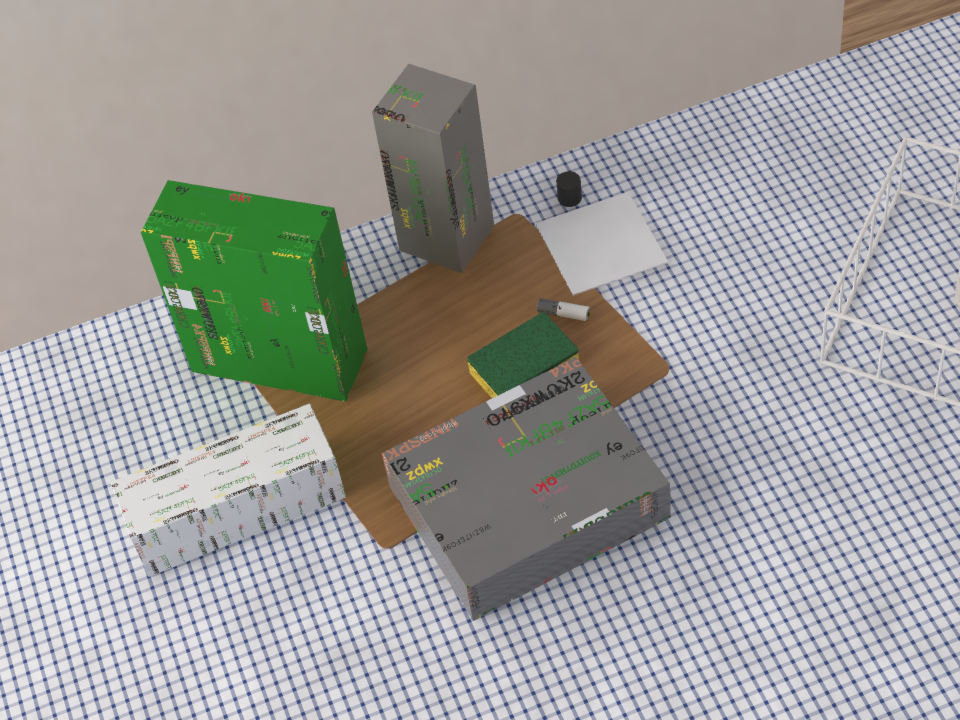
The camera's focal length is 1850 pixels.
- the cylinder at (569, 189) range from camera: 1.87 metres.
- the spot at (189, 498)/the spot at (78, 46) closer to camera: The spot at (189, 498).
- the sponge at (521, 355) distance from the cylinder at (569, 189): 0.21 metres.
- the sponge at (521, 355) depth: 1.75 metres.
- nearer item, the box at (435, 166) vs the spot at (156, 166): The box at (435, 166).
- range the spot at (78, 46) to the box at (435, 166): 0.53 metres.
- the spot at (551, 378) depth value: 1.69 metres.
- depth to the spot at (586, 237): 1.86 metres.
